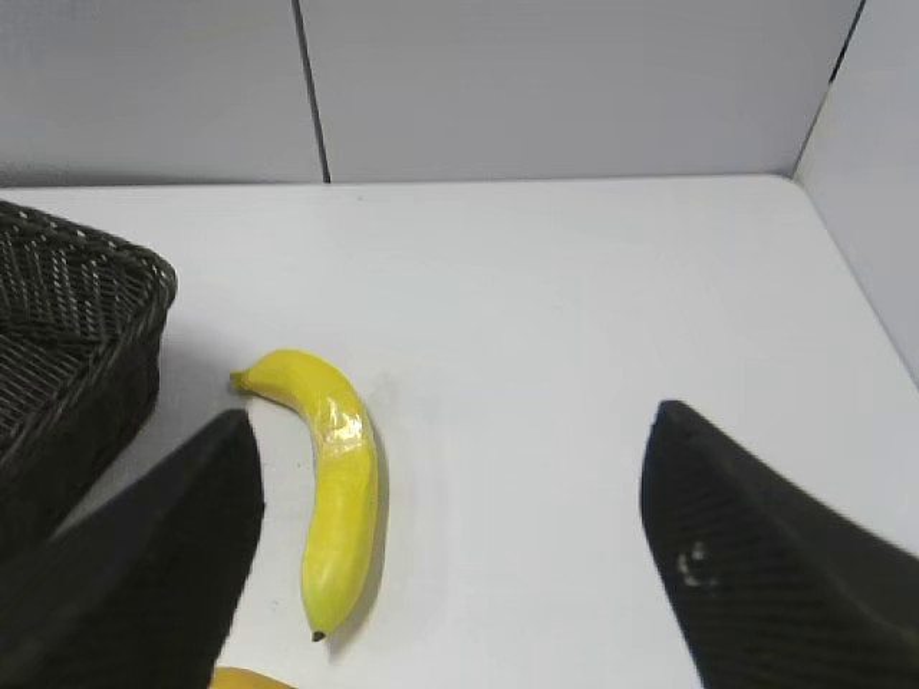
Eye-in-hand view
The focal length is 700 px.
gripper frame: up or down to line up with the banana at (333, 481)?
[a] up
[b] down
b
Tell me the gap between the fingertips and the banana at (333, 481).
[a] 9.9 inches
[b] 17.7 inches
a
